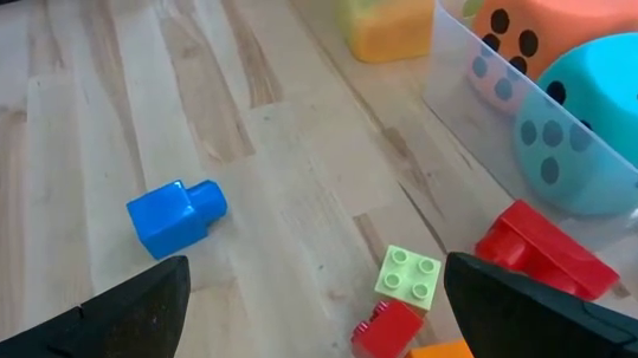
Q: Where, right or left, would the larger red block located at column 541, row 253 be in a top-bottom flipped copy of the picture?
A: right
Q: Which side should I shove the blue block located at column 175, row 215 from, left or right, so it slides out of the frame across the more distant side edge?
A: left
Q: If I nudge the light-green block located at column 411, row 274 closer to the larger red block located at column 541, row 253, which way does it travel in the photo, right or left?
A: right
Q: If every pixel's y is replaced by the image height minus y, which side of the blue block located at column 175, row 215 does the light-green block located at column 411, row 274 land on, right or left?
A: right
